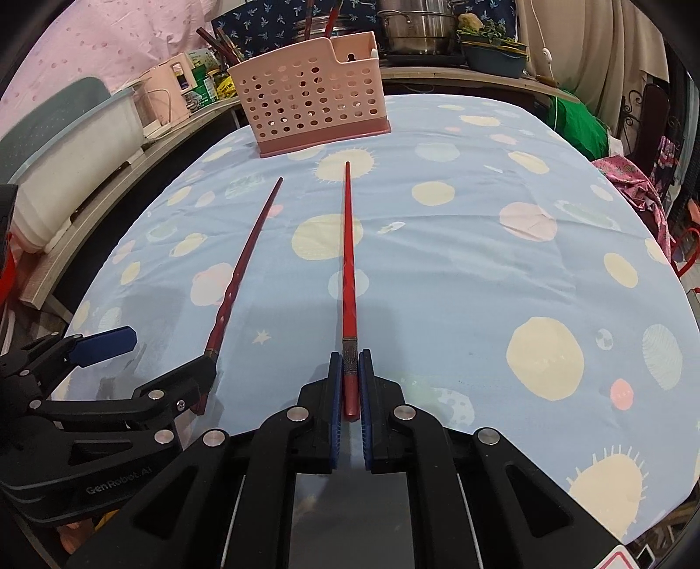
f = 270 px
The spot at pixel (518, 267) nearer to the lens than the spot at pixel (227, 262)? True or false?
true
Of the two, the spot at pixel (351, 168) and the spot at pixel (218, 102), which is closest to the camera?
the spot at pixel (351, 168)
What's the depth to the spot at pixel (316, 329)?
0.146 m
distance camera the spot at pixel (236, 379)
0.135 m
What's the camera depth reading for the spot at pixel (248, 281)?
0.179 m
